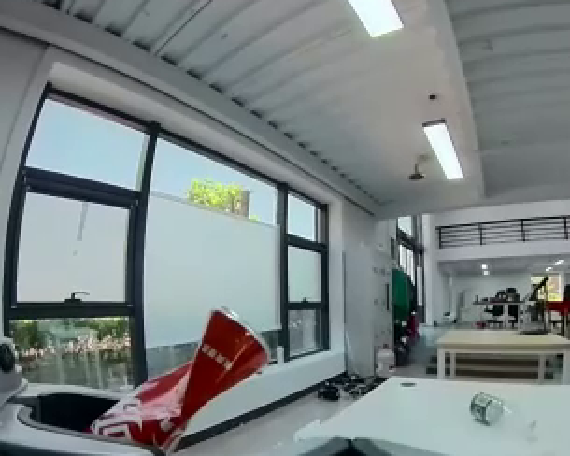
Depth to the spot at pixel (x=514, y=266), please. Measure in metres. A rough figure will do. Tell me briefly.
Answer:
The spot at pixel (x=514, y=266) sits 3.74m from the camera.
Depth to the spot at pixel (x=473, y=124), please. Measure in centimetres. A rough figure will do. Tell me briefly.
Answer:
From the lens, the spot at pixel (x=473, y=124) is about 215cm away.
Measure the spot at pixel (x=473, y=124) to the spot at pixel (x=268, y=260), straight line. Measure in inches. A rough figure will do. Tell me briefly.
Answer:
The spot at pixel (x=473, y=124) and the spot at pixel (x=268, y=260) sit about 97in from each other.
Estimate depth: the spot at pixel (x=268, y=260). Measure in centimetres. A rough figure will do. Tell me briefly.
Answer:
The camera sees the spot at pixel (x=268, y=260) at a depth of 319cm.
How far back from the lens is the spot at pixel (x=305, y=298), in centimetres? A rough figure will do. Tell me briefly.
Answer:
The spot at pixel (x=305, y=298) appears at a camera distance of 353cm.
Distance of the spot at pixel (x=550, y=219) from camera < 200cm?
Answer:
nope
